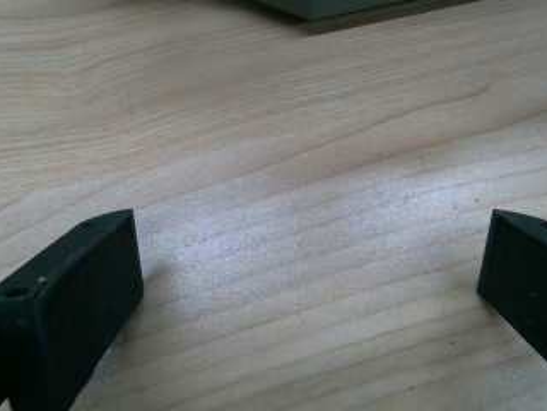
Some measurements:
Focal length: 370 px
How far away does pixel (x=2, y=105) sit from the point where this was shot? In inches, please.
Roughly 5.0 in from the viewpoint.
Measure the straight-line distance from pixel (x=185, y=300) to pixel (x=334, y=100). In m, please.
I get 0.081 m.
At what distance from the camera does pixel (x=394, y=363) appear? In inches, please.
Roughly 3.5 in.
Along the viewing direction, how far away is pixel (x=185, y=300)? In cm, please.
It's roughly 9.7 cm from the lens.
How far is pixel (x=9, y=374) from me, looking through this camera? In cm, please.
Approximately 5.4 cm.
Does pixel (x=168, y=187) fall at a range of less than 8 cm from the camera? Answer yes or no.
no
